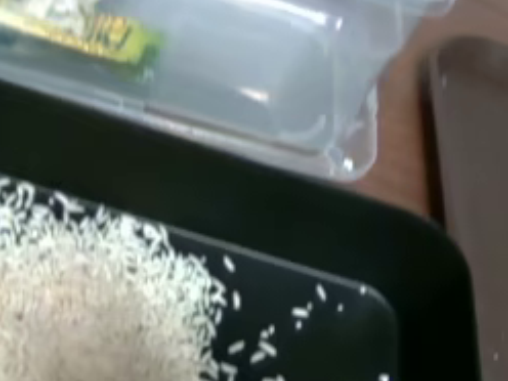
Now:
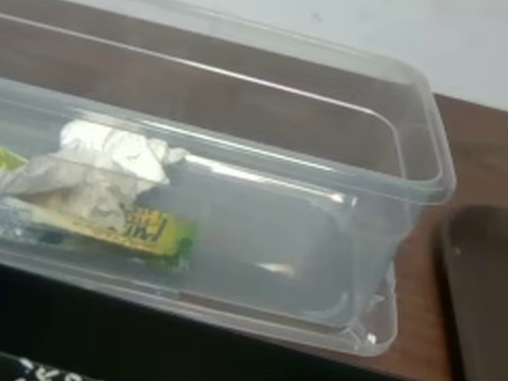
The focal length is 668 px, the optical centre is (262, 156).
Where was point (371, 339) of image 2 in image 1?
[348, 164]
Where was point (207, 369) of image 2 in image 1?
[172, 184]
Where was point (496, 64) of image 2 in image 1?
out of view
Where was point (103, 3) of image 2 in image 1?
out of view
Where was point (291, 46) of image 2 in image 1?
out of view
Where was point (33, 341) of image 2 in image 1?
out of view
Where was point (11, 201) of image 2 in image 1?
out of view
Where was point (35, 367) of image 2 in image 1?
out of view
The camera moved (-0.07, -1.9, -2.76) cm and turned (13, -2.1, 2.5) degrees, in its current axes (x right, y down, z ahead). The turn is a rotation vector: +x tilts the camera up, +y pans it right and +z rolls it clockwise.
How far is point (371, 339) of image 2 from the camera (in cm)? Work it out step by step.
Same point in image 1: (348, 164)
Lens distortion: small
Corrected for the turn = (348, 164) rotated by (-13, 2.1, -2.5) degrees = (380, 315)
Shift in y = 315 - 339 = -24 px
Pixels from centre = 315 - 156 = 159 px
Depth = (focal length · move down - pixels from centre · move ahead) / shift = (668 · (-1.9) - 159 · (-2.76)) / (-24) = (-1269.2 - (-438.84)) / (-24) = -830.36 / (-24) = 34.6 cm
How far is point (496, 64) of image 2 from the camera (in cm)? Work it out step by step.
Same point in image 1: out of view, so can't triangulate
Depth by eye ≈ 60.6 cm
